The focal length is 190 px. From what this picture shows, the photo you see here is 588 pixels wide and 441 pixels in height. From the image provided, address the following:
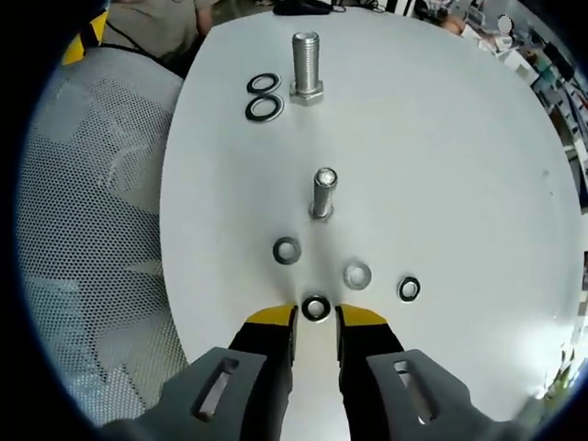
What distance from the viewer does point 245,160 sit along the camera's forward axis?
14.5 centimetres

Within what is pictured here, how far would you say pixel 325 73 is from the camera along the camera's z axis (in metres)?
0.162

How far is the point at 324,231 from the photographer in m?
0.133

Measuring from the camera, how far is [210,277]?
0.424 feet

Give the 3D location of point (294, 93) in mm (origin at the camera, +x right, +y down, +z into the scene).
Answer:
(-11, -113, 146)

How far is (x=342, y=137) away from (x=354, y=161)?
0.077ft

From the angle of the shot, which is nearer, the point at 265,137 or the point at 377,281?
the point at 377,281

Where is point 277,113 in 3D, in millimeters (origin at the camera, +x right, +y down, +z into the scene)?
(-25, -93, 150)

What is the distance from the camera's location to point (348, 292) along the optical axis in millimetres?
125

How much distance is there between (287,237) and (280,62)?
200 millimetres

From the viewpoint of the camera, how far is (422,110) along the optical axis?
0.151 metres

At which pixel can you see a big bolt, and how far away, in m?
(306,62), 0.109 m

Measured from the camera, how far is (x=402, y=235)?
13.1 cm

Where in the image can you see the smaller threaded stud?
(322, 193)

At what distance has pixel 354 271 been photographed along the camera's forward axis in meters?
0.128

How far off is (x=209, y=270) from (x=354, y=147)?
148mm

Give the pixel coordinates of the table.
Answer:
(478, 165)

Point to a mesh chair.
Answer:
(83, 239)

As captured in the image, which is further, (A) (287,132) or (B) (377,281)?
(A) (287,132)

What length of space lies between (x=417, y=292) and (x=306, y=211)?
104 millimetres

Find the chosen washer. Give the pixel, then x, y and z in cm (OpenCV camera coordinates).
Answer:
(315, 308), at (0.6, 6.0, 12.4)
